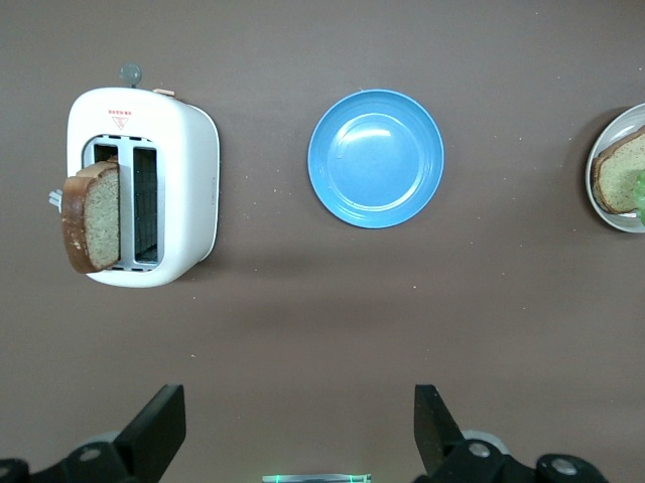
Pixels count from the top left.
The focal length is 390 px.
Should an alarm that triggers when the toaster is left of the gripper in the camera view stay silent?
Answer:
no
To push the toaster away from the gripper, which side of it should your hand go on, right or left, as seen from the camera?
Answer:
right
